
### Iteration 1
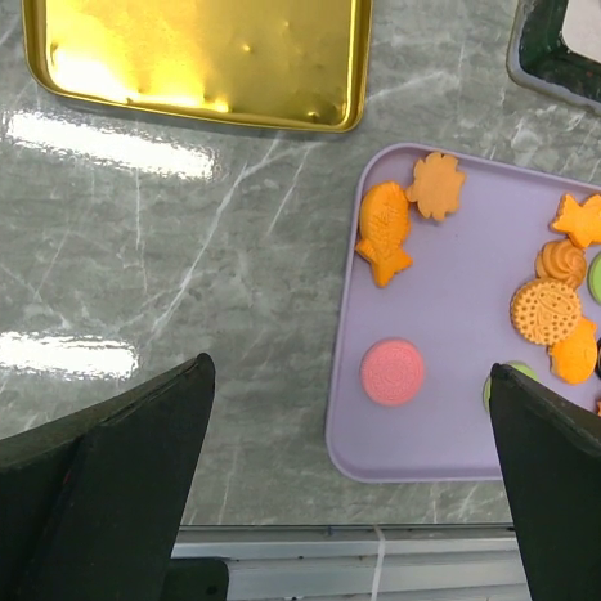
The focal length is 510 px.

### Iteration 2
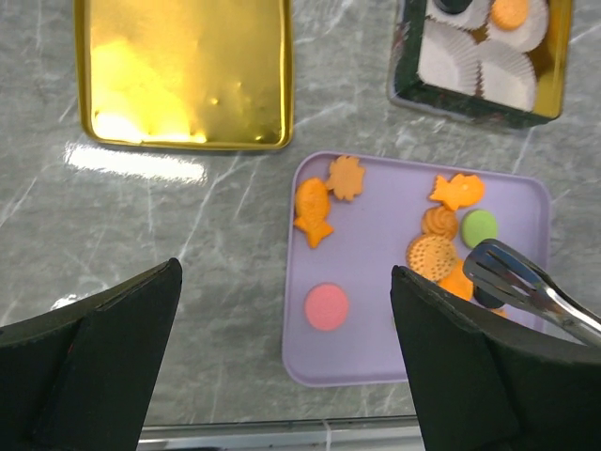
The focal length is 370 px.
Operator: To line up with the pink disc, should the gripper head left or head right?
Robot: right
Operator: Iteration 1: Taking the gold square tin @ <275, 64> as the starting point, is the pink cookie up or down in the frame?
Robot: down
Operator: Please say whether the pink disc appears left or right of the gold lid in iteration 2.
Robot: right
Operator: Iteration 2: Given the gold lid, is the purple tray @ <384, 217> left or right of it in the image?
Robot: right
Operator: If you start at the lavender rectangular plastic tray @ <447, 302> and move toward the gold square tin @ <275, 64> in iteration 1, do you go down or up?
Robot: up
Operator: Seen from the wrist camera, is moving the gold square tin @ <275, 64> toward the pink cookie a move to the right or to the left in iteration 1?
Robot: right
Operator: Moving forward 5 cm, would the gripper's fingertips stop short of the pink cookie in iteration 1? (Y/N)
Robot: Y
